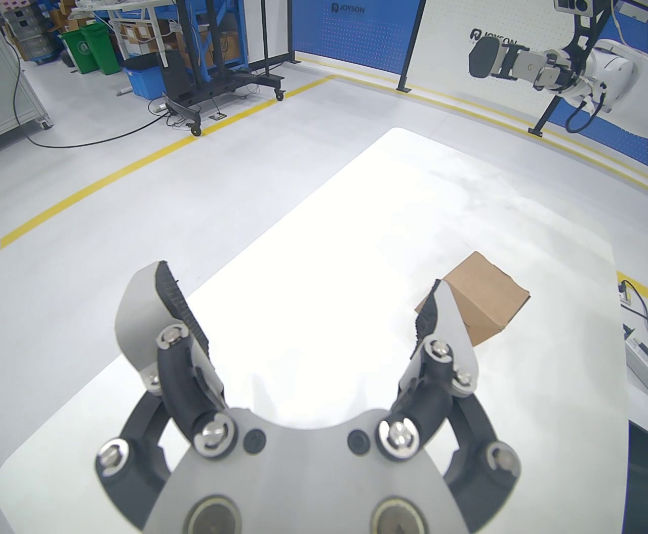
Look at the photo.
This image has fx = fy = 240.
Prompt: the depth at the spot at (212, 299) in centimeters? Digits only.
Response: 32.6

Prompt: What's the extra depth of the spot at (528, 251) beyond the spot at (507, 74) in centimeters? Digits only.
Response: 10.8

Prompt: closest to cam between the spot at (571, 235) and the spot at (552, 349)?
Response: spot at (552, 349)

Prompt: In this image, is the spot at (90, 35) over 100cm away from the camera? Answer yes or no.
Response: Yes.

